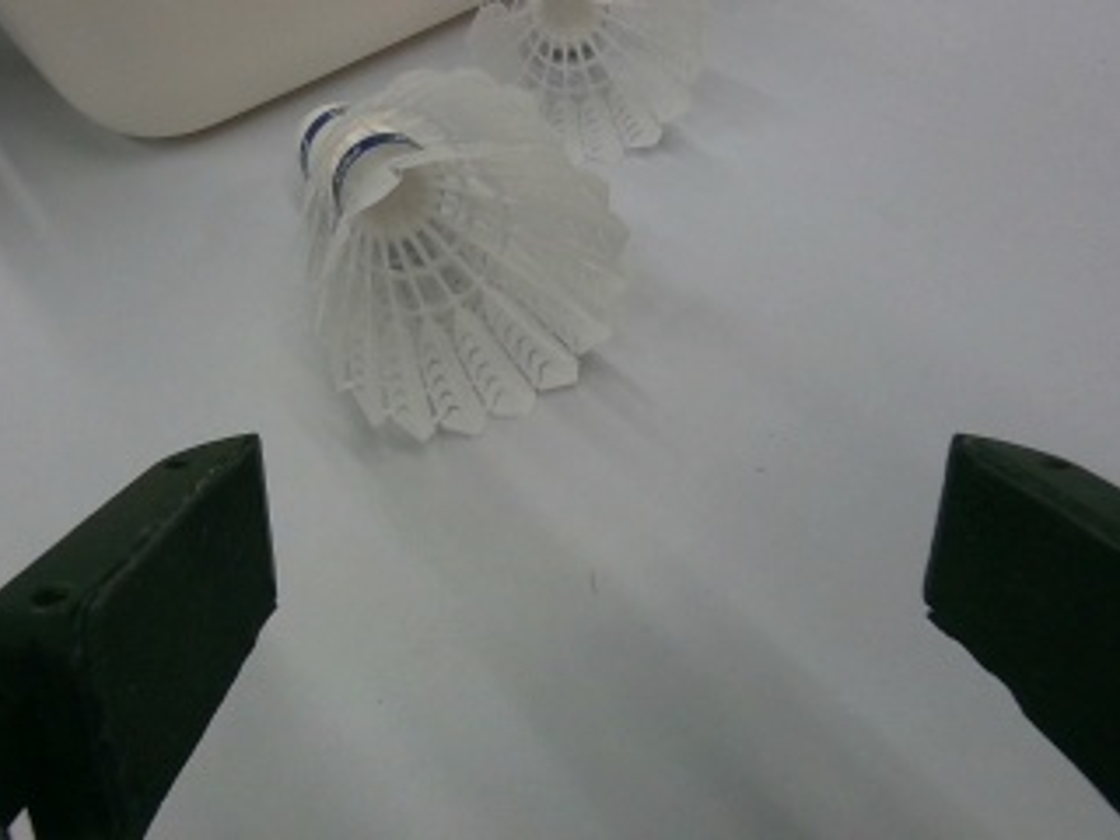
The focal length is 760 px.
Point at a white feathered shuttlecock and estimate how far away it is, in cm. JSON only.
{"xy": [467, 348], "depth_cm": 17.8}
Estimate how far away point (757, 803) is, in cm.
12.1
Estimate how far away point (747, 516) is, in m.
0.151
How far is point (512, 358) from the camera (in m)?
0.177
